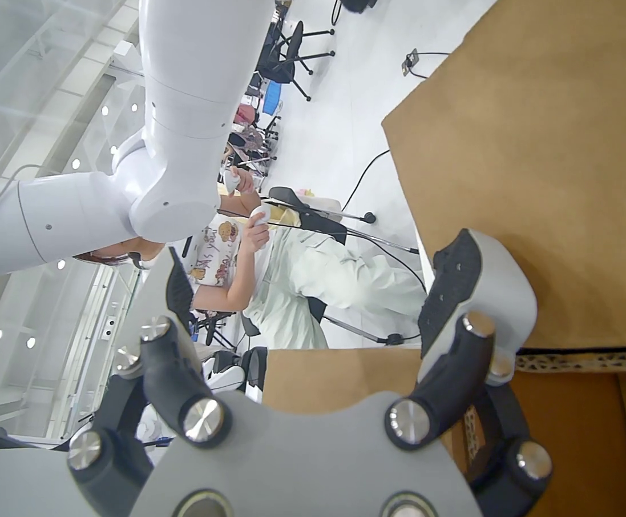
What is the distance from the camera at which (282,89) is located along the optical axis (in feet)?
11.590

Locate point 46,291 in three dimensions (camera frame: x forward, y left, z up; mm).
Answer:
(3343, 3376, -430)

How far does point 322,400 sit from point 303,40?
3678 mm

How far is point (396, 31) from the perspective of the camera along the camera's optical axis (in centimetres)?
148.1

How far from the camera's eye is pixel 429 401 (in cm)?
6.4

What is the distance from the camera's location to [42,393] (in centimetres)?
333.1

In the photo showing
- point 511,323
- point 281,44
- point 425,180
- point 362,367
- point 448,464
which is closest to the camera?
point 448,464

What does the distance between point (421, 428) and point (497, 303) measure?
0.043m

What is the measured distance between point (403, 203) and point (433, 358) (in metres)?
1.296

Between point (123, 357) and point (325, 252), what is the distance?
2.482ft

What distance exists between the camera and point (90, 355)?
3.510 meters

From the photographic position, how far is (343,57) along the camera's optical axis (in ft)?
6.952

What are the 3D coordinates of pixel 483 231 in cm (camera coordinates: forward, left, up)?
(10.7, -6.9, 1.1)

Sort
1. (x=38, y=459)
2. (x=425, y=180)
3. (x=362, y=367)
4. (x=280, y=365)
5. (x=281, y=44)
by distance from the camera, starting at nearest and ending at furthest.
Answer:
(x=425, y=180) < (x=362, y=367) < (x=280, y=365) < (x=38, y=459) < (x=281, y=44)

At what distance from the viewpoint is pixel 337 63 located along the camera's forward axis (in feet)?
7.238

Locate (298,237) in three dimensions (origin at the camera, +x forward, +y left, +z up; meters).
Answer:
(0.901, 0.056, 0.071)

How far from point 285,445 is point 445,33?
1649 mm

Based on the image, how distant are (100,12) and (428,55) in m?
5.994

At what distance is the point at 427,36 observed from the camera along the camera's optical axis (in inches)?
48.46

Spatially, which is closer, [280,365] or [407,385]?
[407,385]

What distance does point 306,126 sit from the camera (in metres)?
2.665

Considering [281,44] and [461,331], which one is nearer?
[461,331]
